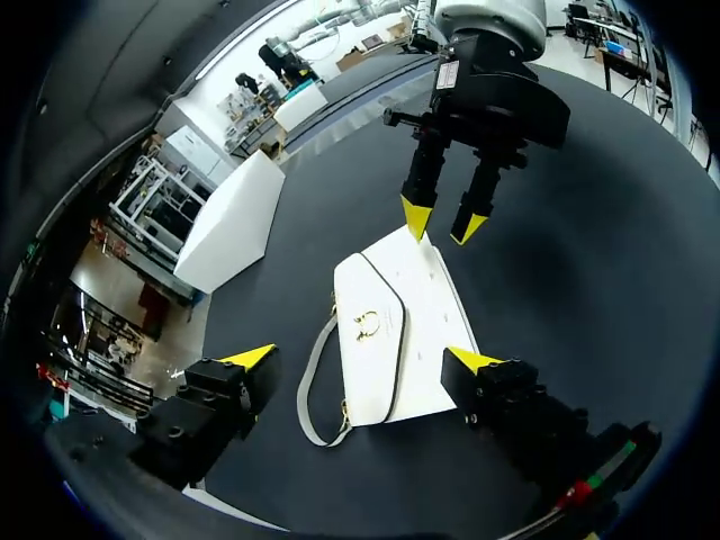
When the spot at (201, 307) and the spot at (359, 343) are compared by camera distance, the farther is the spot at (201, 307).
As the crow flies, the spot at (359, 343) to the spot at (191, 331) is 3.548m.
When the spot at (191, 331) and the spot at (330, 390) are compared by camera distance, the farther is the spot at (191, 331).
